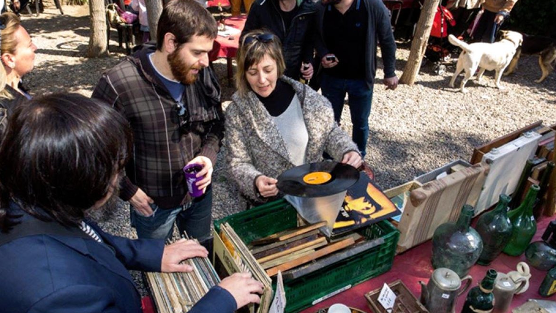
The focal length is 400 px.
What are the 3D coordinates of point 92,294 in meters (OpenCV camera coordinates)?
(-0.45, 0.34, 0.98)

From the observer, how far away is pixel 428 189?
1.92 m

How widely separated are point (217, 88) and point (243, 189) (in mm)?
606

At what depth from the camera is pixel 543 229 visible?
7.48 feet

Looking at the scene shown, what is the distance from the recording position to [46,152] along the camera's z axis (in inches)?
38.0

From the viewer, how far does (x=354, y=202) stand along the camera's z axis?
202 centimetres

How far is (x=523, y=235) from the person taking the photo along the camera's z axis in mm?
2018

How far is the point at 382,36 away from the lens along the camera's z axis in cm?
391

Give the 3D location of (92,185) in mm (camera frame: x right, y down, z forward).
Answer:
(-485, 77, 1054)

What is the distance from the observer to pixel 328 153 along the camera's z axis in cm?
253

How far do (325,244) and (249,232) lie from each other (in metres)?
0.39

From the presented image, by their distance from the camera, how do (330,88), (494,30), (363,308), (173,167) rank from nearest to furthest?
(363,308) < (173,167) < (330,88) < (494,30)

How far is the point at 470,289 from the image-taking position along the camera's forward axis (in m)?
1.68

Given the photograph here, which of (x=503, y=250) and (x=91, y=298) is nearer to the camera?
(x=91, y=298)

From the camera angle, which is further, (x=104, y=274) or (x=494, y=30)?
(x=494, y=30)

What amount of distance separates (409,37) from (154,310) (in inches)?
371

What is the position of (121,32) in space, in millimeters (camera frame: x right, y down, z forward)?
(-3130, -2486, 8061)

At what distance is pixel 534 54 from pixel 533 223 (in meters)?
7.07

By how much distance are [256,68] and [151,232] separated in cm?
113

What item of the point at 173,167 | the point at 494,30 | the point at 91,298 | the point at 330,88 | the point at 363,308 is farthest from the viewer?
the point at 494,30

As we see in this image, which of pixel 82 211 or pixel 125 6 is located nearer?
pixel 82 211

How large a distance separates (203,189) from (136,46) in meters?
0.86

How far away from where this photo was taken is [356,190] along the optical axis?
2108 mm
